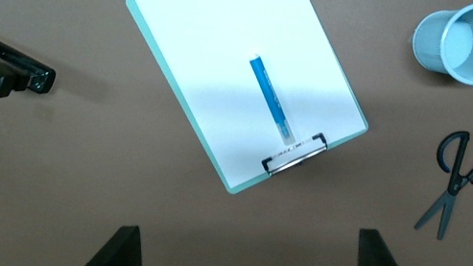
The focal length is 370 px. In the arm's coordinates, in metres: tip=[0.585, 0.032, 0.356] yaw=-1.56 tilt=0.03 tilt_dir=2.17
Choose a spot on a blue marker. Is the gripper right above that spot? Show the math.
Blue marker: pixel (276, 110)
Spot straight below the gripper: (273, 113)
Offset right in the picture ≈ 0.004 m
Offset up in the picture ≈ 0.003 m
Picture right, in the arm's axes = (cos(yaw), sin(yaw)) = (cos(-1.56), sin(-1.56)) = (0.011, -1.000)
Picture up, in the arm's axes = (-sin(yaw), cos(yaw)) = (1.000, 0.011)
Move = offset right * picture right + offset up * picture up = 0.004 * (0.011, -1.000) + 0.003 * (1.000, 0.011) = (0.003, -0.004) m
Goal = tip + move = (0.585, 0.032) + (0.003, -0.004) = (0.588, 0.028) m
Distance to move = sqrt(0.003^2 + (-0.004)^2) = 0.005 m
Lined up (within 0.02 m)? 0.005 < 0.02, so yes
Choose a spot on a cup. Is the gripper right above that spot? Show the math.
Cup: pixel (472, 43)
Spot straight below the gripper: (273, 113)
Offset right in the picture ≈ 0.265 m
Offset up in the picture ≈ 0.090 m
Picture right, in the arm's axes = (cos(yaw), sin(yaw)) = (cos(-1.56), sin(-1.56)) = (0.011, -1.000)
Picture up, in the arm's axes = (-sin(yaw), cos(yaw)) = (1.000, 0.011)
Move = offset right * picture right + offset up * picture up = 0.265 * (0.011, -1.000) + 0.090 * (1.000, 0.011) = (0.093, -0.264) m
Goal = tip + move = (0.585, 0.032) + (0.093, -0.264) = (0.678, -0.232) m
Distance to move = sqrt(0.093^2 + (-0.264)^2) = 0.280 m
Lined up (within 0.02 m)? 0.280 >= 0.02, so no
